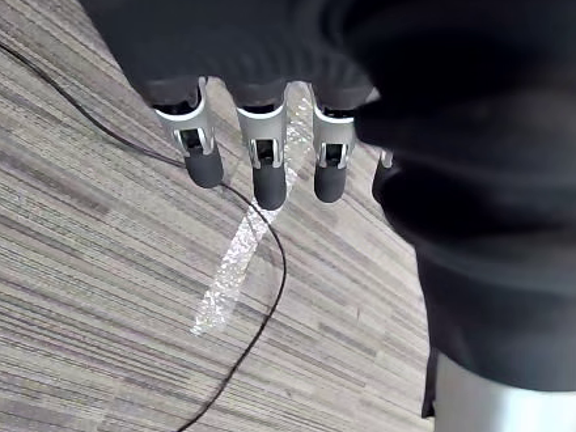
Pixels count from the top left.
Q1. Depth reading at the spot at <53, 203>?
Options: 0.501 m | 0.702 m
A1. 0.501 m

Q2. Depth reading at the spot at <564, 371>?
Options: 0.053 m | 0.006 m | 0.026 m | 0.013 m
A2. 0.053 m

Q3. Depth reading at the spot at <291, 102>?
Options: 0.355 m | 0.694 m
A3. 0.694 m

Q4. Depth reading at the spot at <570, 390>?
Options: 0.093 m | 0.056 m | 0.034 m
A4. 0.056 m

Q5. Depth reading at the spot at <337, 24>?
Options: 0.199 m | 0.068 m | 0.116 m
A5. 0.068 m

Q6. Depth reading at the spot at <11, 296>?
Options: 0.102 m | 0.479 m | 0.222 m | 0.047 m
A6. 0.479 m

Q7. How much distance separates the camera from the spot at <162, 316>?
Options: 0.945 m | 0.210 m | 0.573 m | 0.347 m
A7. 0.573 m

